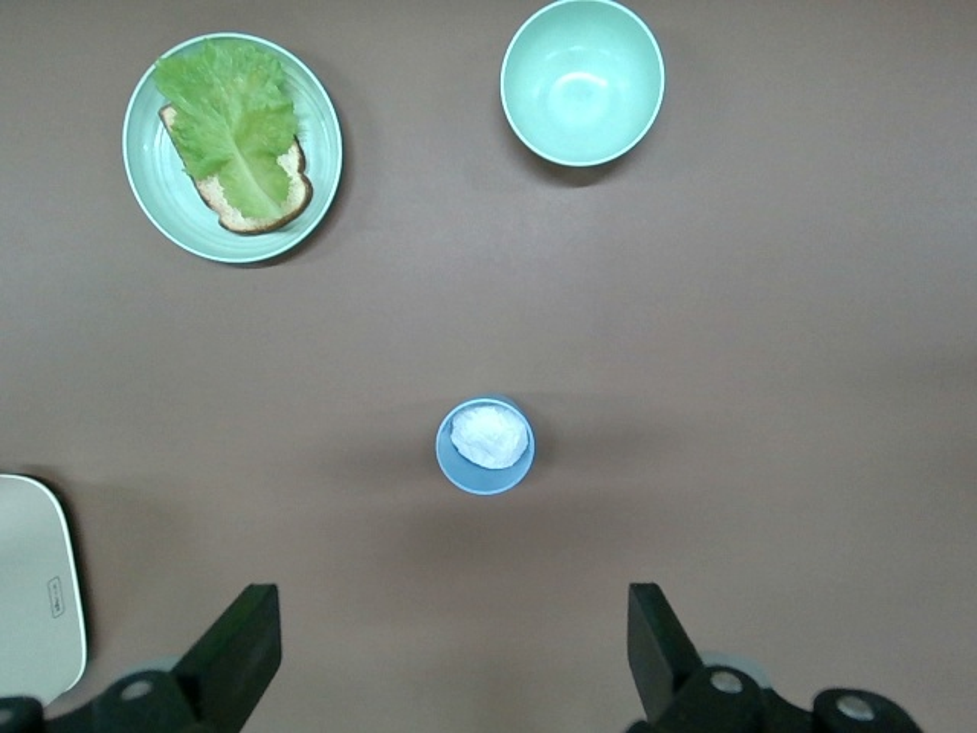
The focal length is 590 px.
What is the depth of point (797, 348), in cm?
55.9
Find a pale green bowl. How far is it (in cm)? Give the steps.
Location: (582, 81)
Edges: (499, 83), (664, 83)
Span in the image = 664 - 499 = 165 px
Real span ≈ 13.7 cm
Depth = focal length · real span / span in the image = 590 · 13.7 / 165 = 49.0 cm
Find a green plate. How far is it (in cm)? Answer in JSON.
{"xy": [153, 170], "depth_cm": 54.3}
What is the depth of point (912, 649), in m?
0.591
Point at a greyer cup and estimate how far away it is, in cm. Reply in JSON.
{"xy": [486, 448], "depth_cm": 55.0}
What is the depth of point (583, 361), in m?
0.566
